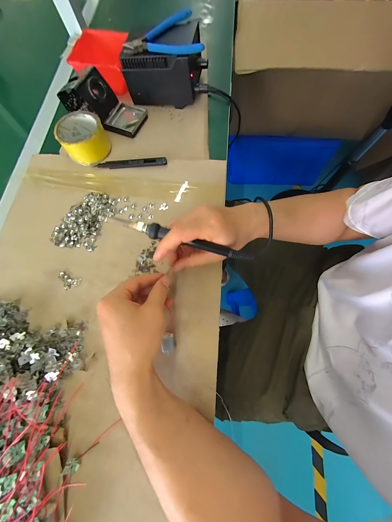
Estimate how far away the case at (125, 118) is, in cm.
41.0
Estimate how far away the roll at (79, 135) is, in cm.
37.5
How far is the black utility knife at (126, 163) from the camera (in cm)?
37.9
